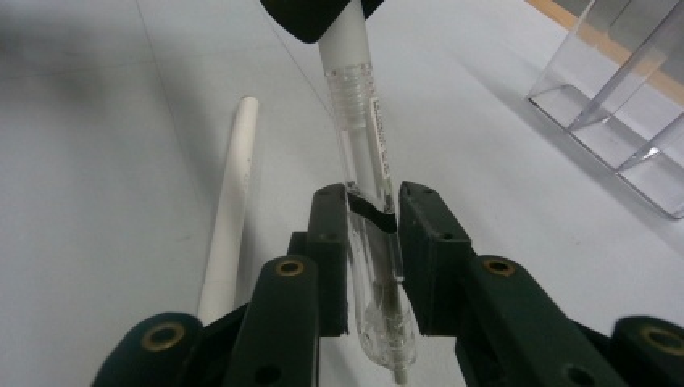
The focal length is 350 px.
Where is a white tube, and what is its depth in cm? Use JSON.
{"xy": [216, 302], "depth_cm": 13.0}
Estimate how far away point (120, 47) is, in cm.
24.0
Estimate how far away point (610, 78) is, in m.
0.217
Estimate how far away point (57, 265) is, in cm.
14.6
